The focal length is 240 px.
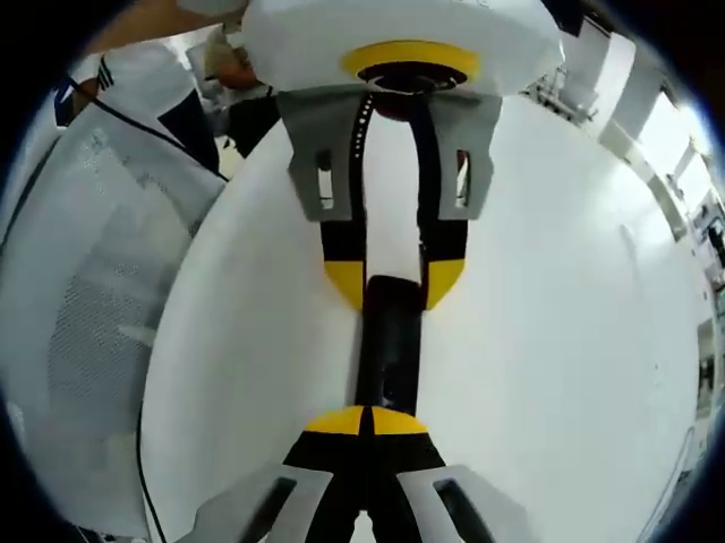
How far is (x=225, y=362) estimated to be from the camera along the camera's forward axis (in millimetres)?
150

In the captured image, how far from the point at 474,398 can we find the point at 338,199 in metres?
0.149

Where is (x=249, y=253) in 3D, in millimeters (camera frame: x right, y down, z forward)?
(-96, -31, 183)

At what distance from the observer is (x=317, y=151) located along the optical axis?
0.282 ft

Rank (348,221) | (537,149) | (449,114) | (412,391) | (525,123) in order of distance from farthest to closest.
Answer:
(525,123) > (537,149) > (412,391) > (348,221) > (449,114)

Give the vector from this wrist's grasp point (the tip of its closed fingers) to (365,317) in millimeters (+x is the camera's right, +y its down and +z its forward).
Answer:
(-11, -38, 25)

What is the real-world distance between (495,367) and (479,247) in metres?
0.099

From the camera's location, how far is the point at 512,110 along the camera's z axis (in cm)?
31.4

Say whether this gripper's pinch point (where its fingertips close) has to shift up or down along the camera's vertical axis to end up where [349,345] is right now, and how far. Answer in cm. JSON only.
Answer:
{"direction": "up", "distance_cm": 1.9}

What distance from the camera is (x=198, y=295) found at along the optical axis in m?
0.170

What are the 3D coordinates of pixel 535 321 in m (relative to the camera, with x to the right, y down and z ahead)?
(0.139, 0.025, 0.158)

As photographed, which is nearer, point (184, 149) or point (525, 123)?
point (184, 149)

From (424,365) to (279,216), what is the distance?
6.70 inches

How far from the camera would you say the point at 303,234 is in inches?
7.43

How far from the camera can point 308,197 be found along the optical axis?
0.102 metres

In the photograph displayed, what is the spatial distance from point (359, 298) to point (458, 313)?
0.073 meters

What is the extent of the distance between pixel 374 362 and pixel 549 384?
14.6cm

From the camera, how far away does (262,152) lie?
0.783 feet

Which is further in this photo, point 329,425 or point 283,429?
point 283,429

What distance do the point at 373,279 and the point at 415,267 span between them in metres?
0.039

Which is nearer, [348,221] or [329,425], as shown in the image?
[329,425]

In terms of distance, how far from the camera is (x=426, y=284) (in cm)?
13.6

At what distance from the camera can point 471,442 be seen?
0.127 m

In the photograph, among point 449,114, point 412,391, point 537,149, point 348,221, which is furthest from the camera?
point 537,149

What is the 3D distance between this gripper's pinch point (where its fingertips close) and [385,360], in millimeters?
16

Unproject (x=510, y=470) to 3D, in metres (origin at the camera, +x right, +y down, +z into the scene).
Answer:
(0.108, 0.133, 0.115)

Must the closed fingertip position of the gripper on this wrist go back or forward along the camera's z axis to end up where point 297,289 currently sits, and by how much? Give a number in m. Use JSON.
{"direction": "forward", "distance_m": 0.043}
